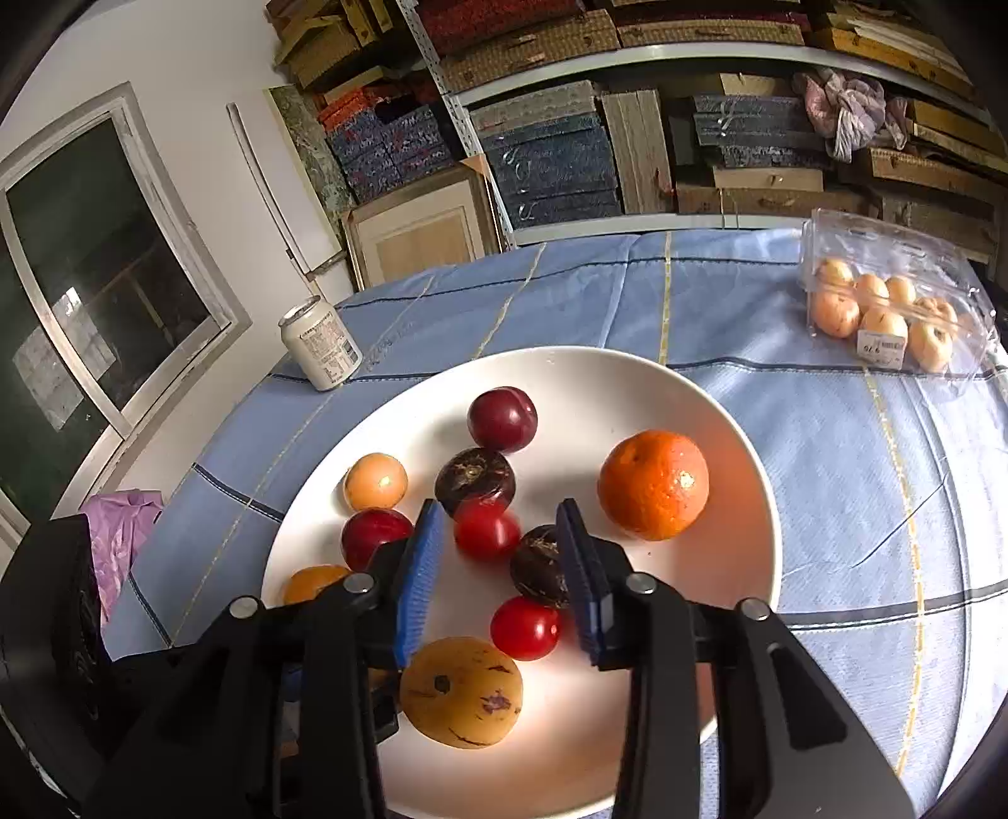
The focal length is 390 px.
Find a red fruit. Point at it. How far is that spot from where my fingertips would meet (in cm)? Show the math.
Where the fingertips would meet: at (501, 521), depth: about 12.9 cm
Red fruit: at (502, 416), depth: about 20.5 cm
Ahead = object depth - fingertip depth = 20.5 - 12.9 = 7.6 cm
Right of the fingertips: about 0.1 cm
Down from the fingertips: about -3.5 cm
Distance = sqrt(ahead^2 + right^2 + down^2) = sqrt(7.6^2 + 0.1^2 + (-3.5)^2) = 8.4 cm
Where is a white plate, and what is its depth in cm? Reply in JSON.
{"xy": [425, 422], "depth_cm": 25.9}
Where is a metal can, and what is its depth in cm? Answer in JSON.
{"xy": [320, 342], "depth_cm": 35.2}
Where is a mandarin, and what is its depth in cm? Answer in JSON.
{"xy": [652, 482], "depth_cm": 13.7}
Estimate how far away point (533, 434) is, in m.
0.214
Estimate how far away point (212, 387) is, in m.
1.017
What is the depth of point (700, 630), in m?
0.061
